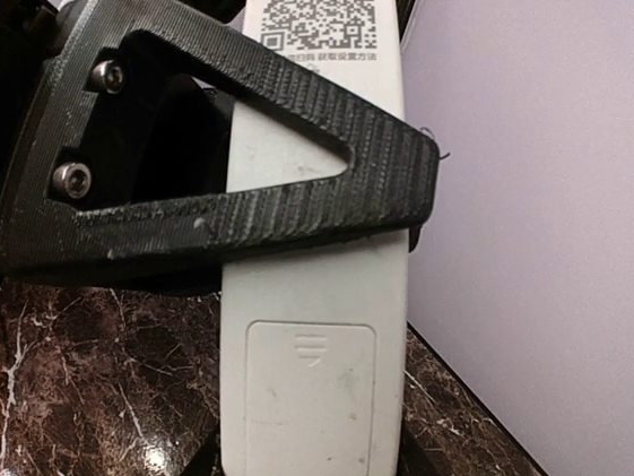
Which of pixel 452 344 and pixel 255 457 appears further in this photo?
pixel 452 344

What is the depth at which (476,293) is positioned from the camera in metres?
0.636

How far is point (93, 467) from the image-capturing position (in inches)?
13.12

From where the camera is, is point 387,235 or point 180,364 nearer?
point 387,235

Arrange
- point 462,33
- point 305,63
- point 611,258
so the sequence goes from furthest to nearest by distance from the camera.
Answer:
1. point 462,33
2. point 611,258
3. point 305,63

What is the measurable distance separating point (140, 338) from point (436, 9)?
77.9 cm

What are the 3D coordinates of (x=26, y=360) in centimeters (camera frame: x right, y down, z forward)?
(-39.2, 16.7, 40.4)

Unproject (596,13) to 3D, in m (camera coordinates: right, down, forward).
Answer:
(0.419, -0.333, 0.406)

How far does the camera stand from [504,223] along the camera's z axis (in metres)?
0.586

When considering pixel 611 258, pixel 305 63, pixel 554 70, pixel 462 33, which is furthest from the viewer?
pixel 462 33

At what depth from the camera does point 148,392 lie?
0.447m

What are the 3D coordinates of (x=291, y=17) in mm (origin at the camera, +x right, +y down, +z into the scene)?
(-5, -42, 66)

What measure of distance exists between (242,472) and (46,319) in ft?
1.861

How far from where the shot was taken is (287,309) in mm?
67

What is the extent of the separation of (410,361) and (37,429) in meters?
0.585

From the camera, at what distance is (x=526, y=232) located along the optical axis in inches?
21.91

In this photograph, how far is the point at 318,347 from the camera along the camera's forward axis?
0.067 meters

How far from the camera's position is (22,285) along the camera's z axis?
19.71 inches

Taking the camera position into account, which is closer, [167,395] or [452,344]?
[167,395]

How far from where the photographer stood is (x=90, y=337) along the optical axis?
0.481 meters

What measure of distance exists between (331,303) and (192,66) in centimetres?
5.0

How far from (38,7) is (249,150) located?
0.063 m

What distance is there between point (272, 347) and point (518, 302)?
2.011ft
